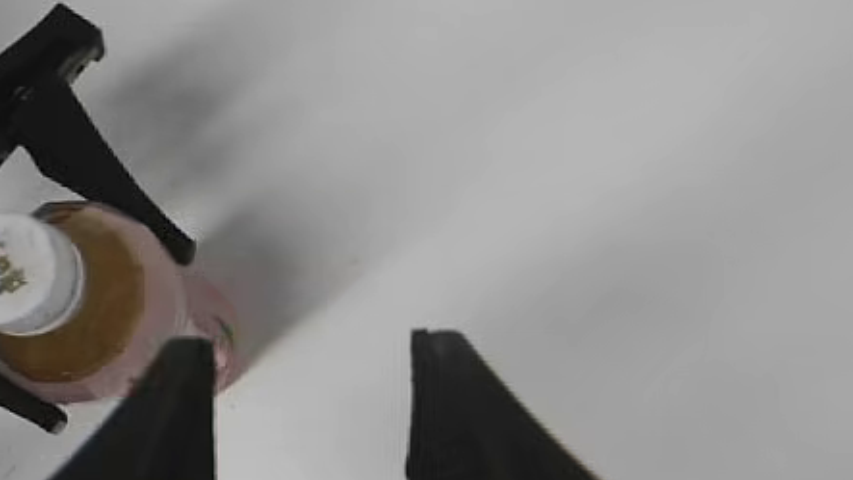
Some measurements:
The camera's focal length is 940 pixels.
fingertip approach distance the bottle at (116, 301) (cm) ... 13.9
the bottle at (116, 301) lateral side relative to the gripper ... left
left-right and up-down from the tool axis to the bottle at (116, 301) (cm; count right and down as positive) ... -5.4, 6.4
